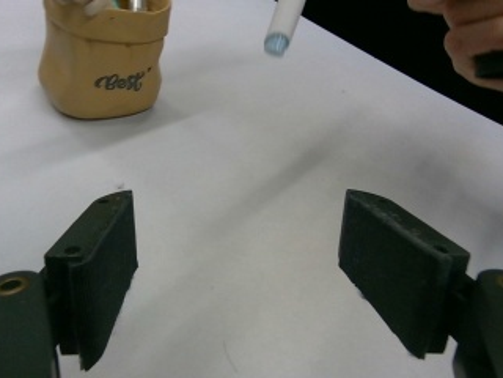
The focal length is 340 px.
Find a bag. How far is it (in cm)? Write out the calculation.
Position in the image: (99, 73)
Endpoints: (41, 59), (157, 59)
Size in pixels = 157 − 41 = 116 px
Physical size ≈ 7.5 cm
Depth = focal length × physical size / size in pixels = 340 × 7.5 / 116 = 22.0 cm
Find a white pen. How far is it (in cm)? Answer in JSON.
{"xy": [274, 43], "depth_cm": 14.5}
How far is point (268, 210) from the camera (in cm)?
22.4
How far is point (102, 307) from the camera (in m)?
0.075
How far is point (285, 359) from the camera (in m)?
0.159
